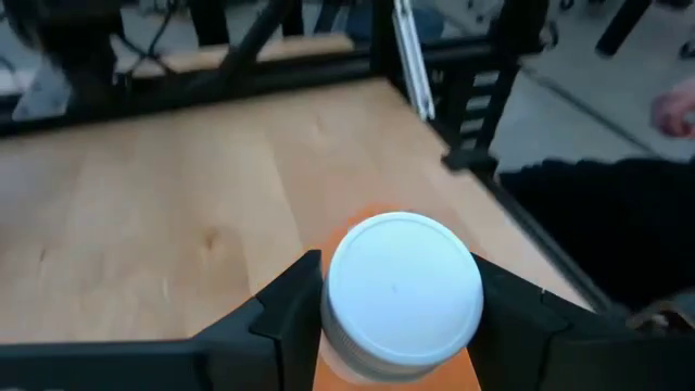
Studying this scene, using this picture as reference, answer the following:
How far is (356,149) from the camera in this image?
36.9 centimetres

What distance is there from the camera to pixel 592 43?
241.1 cm

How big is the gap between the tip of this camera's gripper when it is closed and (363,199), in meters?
0.210

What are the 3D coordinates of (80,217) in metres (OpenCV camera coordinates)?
(-0.230, 0.015, 0.296)

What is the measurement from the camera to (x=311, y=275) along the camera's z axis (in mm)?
86

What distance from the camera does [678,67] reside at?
2.178 metres

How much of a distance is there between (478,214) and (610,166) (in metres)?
0.480

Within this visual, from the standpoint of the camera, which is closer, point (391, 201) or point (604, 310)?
point (604, 310)

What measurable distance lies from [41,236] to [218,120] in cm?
19.8

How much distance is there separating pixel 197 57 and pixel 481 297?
0.519 metres

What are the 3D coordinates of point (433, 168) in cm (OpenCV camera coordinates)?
(8.3, -3.1, 35.0)

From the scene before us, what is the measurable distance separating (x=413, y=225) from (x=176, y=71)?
45.9 cm

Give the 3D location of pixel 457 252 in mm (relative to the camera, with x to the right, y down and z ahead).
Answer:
(24, 12, 79)

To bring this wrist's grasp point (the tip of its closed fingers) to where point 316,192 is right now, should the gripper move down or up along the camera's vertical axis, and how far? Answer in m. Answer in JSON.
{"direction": "up", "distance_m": 0.025}

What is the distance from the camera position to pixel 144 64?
45.2 cm

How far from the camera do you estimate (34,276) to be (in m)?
0.256

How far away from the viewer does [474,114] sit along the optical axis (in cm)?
56.4

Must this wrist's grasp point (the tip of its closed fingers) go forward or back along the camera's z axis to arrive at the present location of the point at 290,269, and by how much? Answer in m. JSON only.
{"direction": "back", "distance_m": 0.018}

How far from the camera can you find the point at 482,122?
1.904 ft

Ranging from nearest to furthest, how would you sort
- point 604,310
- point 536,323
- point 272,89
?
point 536,323 < point 604,310 < point 272,89

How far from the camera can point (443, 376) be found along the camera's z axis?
0.213 metres

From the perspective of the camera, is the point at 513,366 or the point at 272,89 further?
the point at 272,89

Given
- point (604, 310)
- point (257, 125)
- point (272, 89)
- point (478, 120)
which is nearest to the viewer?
point (604, 310)

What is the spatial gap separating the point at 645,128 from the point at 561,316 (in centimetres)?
219.6

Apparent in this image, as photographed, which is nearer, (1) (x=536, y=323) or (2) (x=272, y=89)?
(1) (x=536, y=323)

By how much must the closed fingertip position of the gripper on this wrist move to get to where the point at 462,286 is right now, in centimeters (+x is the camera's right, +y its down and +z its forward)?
(1.4, 0.0, -3.4)

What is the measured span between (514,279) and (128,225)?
307 mm
